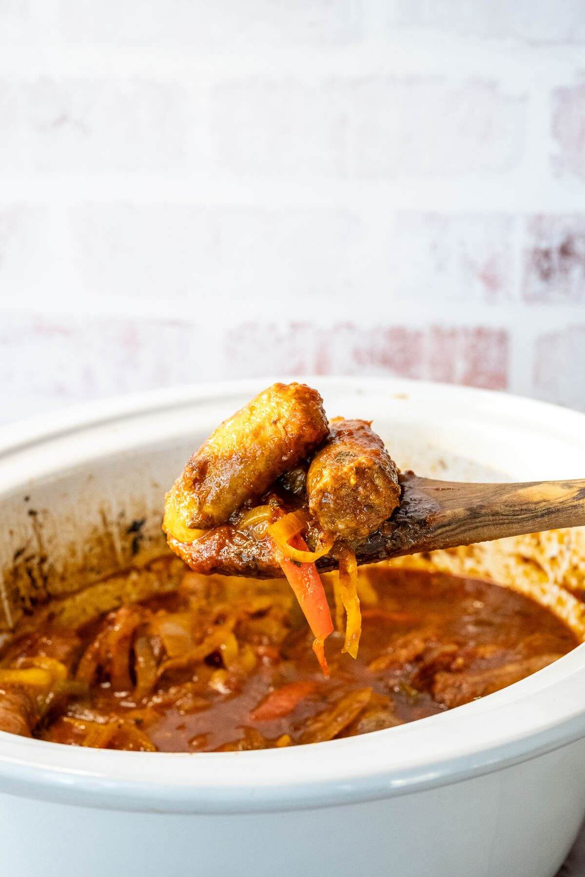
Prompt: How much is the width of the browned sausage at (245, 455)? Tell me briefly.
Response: Around 3.2 cm across.

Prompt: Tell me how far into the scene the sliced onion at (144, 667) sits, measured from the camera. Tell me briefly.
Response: Approximately 70.0 cm.

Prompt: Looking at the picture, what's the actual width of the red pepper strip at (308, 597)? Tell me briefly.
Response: 1.1 cm

